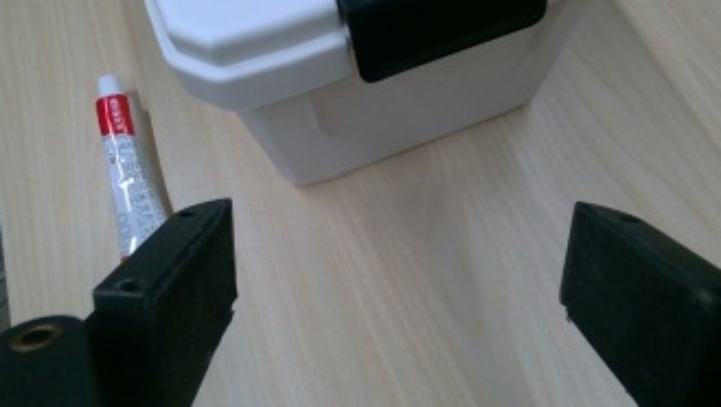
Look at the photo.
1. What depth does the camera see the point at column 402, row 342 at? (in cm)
24.8cm
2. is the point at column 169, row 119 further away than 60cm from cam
no
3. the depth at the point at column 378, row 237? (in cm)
26.6cm
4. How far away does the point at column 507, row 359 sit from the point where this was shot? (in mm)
243mm
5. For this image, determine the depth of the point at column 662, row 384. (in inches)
2.9in
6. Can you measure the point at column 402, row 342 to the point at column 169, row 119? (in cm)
19.6cm
